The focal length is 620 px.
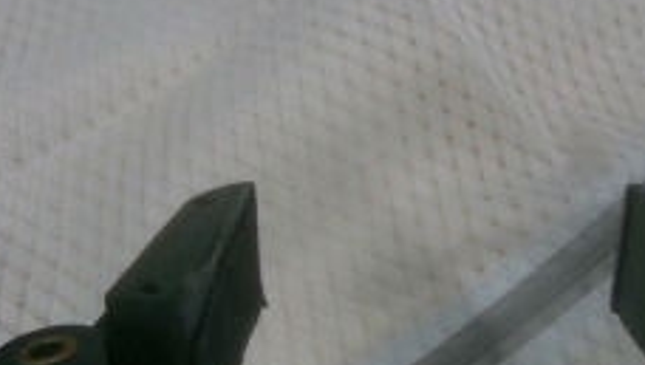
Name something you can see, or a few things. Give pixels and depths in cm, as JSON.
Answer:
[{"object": "zipper", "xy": [575, 253], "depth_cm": 15.2}]

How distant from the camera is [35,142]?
0.585 feet

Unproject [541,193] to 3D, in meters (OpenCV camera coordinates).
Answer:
(0.059, 0.003, 0.160)

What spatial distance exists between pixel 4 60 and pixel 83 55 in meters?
0.02

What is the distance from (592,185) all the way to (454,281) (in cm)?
4.6

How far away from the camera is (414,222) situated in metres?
0.16

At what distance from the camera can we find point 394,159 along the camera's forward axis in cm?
16.8

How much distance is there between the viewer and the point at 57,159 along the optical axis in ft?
0.58

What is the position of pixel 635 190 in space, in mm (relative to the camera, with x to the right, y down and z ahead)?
(49, 1, 92)

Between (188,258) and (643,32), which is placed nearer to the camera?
(188,258)

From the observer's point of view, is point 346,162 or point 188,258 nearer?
point 188,258

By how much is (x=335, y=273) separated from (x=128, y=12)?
0.10 metres

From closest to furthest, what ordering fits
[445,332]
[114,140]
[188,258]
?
[188,258], [445,332], [114,140]

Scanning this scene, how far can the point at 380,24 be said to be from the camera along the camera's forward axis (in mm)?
184

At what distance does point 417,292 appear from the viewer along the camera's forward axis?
5.99 inches

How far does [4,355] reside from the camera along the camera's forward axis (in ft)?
0.22

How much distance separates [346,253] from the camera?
6.22 inches

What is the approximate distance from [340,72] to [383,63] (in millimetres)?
13
